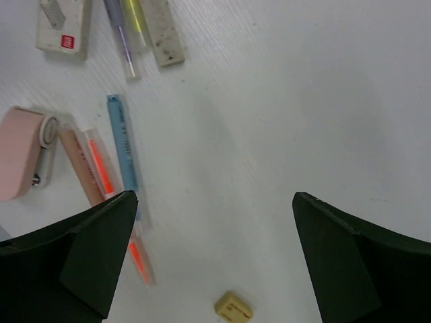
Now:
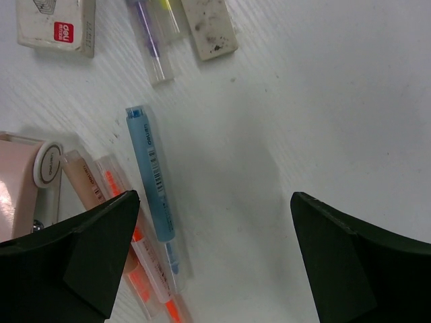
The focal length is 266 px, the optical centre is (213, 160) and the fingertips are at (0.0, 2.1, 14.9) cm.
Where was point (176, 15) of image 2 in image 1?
[144, 35]
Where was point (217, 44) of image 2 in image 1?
[170, 56]
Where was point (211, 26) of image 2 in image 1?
[167, 43]
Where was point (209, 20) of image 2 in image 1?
[165, 40]
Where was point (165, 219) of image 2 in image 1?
[131, 178]
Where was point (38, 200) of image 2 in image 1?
[39, 157]
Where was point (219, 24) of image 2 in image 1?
[172, 43]
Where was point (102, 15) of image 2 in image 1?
[94, 33]
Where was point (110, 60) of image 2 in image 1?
[97, 63]
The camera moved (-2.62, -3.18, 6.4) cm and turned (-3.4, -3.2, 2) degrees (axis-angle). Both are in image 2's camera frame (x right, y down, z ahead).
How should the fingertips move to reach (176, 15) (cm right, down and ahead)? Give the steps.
Match in image 1: (144, 35)
Lens distortion: small
Without the rotation = (144, 35) rotated by (3.4, 3.2, -2) degrees = (153, 19)
Shift in x = 153 - 176 = -23 px
Pixels from centre = 153 - 213 = -60 px
Depth = (focal length * move right - pixels from centre * move ahead) / shift = (266 * (-2.62) - (-60) * 6.4) / (-23) = (-696.92 - (-384)) / (-23) = -312.92 / (-23) = 13.6 cm
Right of the camera = (x - centre x) * depth / focal length = (176 - 213) * 13.6 / 266 = -1.9 cm
Down from the camera = (y - centre y) * depth / focal length = (15 - 160) * 13.6 / 266 = -7.4 cm
From the fingertips = (right, down, depth) - fingertips = (-1.9, -7.4, 13.6) - (0.0, 2.1, 14.9) = (-1.9, -9.5, -1.3) cm
Between the fingers? no
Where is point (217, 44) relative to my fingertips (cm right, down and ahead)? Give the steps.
Match in image 1: (170, 56)
Lens distortion: small
Without the rotation = (170, 56) rotated by (3.4, 3.2, -2) degrees = (180, 40)
Shift in x = 180 - 217 = -37 px
Pixels from centre = 180 - 213 = -33 px
Depth = (focal length * move right - pixels from centre * move ahead) / shift = (266 * (-2.62) - (-33) * 6.4) / (-37) = (-696.92 - (-211.2)) / (-37) = -485.72 / (-37) = 13.1 cm
Right of the camera = (x - centre x) * depth / focal length = (217 - 213) * 13.1 / 266 = 0.2 cm
Down from the camera = (y - centre y) * depth / focal length = (44 - 160) * 13.1 / 266 = -5.7 cm
From the fingertips = (right, down, depth) - fingertips = (0.2, -5.7, 13.1) - (0.0, 2.1, 14.9) = (0.2, -7.8, -1.8) cm
Between the fingers? no
